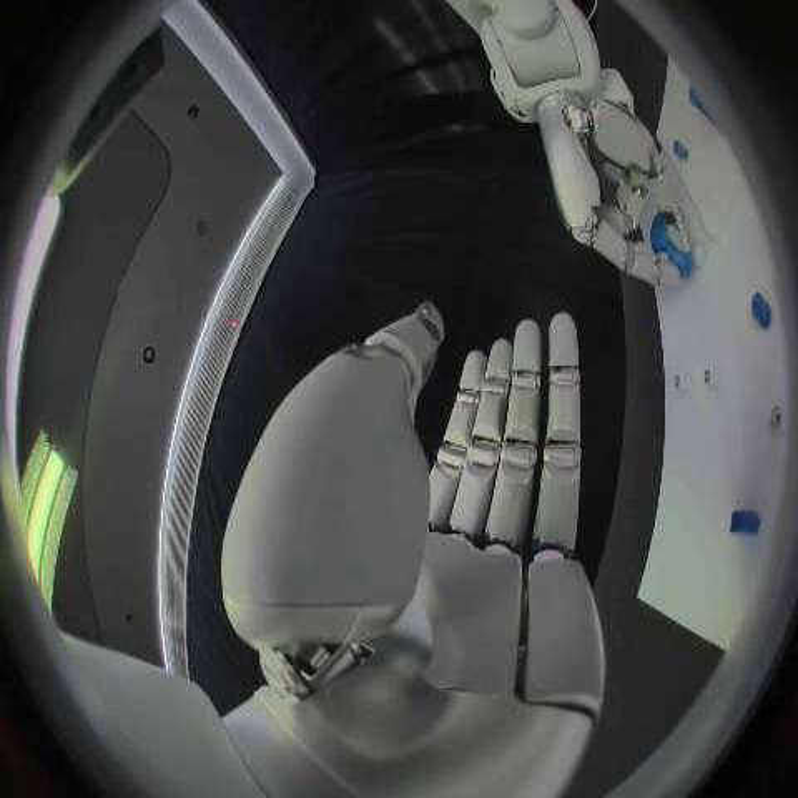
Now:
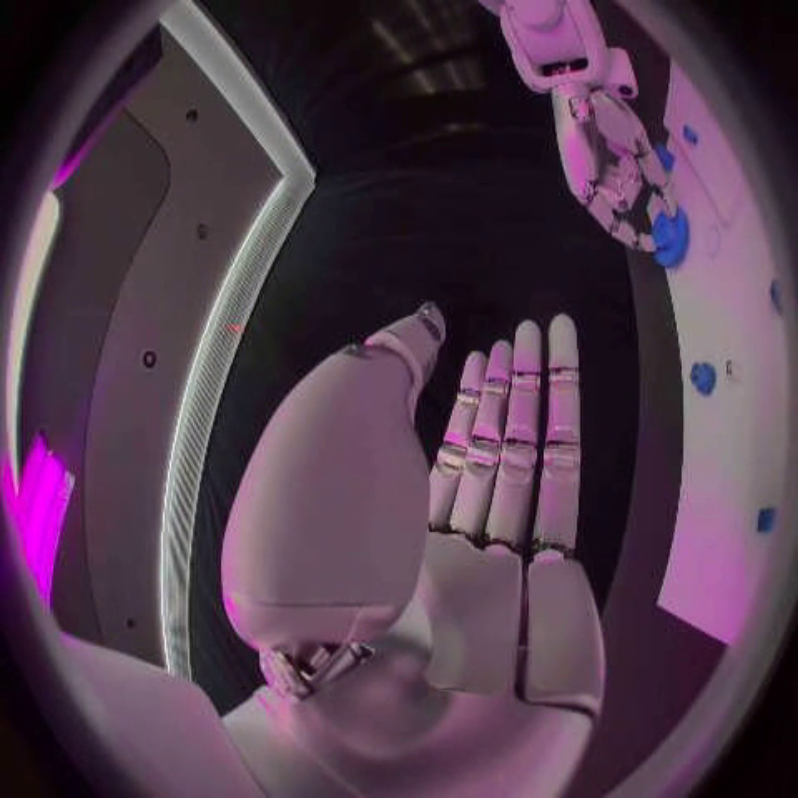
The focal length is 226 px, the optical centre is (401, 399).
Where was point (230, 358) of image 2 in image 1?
[228, 355]
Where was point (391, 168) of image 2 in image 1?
[391, 168]
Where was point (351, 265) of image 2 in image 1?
[351, 264]
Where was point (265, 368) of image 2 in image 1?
[264, 365]
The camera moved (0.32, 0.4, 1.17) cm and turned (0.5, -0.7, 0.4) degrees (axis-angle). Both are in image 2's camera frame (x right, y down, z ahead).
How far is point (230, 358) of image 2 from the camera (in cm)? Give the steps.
Same point in image 1: (228, 355)
Lens distortion: too large to triangulate
Estimated depth: about 119.7 cm
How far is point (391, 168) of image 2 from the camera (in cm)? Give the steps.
Same point in image 1: (391, 168)
Lens distortion: small
Without the rotation = (391, 168) rotated by (-0.5, 0.7, -0.4) degrees = (392, 172)
Parallax in y = 172 - 168 = 4 px, too small to triangulate
Estimated depth: about 96.0 cm
